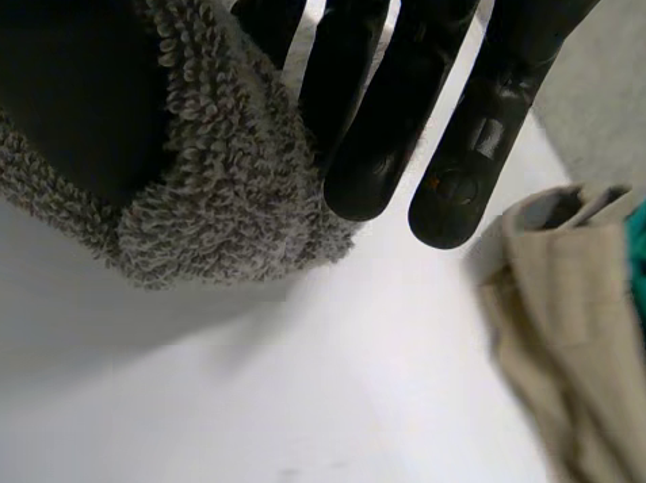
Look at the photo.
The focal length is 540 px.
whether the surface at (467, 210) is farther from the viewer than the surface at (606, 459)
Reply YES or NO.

NO

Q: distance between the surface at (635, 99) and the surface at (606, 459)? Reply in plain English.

Approximately 0.467m.

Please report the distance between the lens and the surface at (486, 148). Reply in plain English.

The depth is 0.115m.

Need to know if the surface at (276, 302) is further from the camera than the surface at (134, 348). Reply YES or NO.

YES

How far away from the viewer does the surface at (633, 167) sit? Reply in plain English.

Approximately 0.625m.

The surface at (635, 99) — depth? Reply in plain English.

Close to 0.604m.

